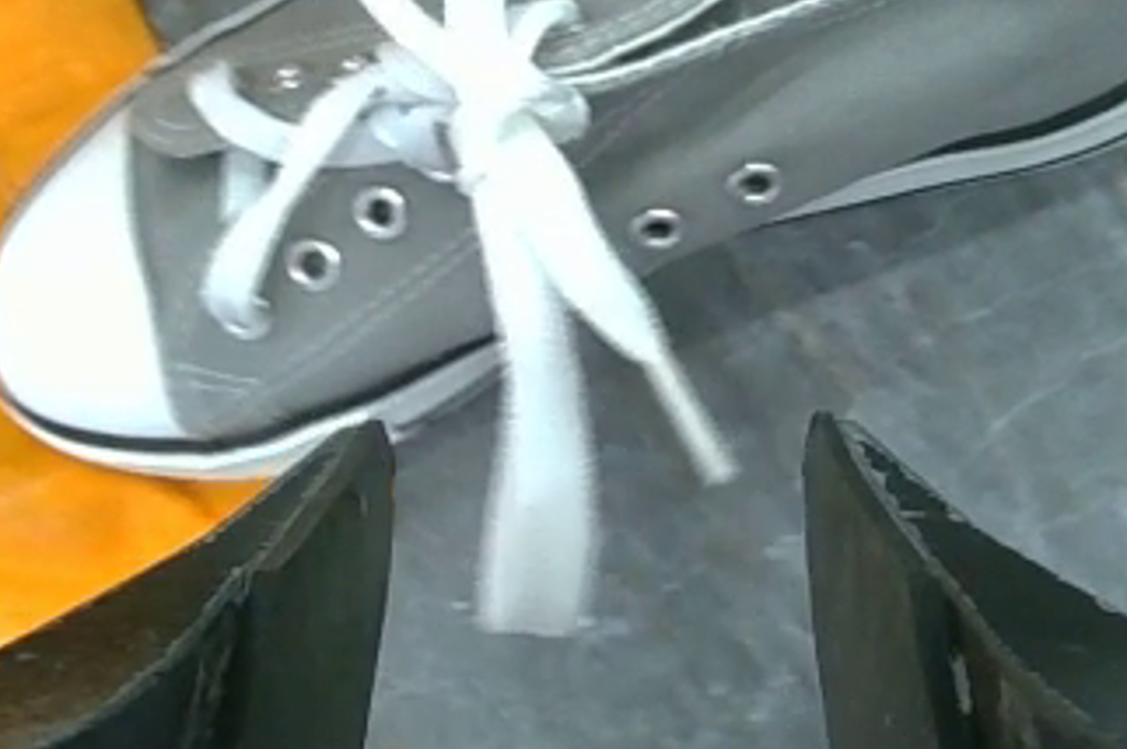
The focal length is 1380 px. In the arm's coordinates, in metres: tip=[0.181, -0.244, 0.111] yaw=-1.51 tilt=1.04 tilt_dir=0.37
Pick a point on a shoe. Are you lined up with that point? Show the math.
Shoe: at (659, 138)
Going straight down, the gripper lands at: (879, 434)
Gap right in the picture ≈ -0.016 m
Gap up in the picture ≈ 0.045 m
Picture right, in the arm's axes = (cos(yaw), sin(yaw)) = (cos(-1.51), sin(-1.51)) = (0.061, -0.998)
Picture up, in the arm's axes = (-sin(yaw), cos(yaw)) = (0.998, 0.061)
Move = gap right × picture right + gap up × picture up = -0.016 × (0.061, -0.998) + 0.045 × (0.998, 0.061) = (0.044, 0.019) m
Target = tip + move = (0.181, -0.244) + (0.044, 0.019) = (0.225, -0.225) m
Distance to move = √(0.044² + 0.019²) = 0.048 m
Lined up (within 0.02 m)? 0.048 ≥ 0.02, so no
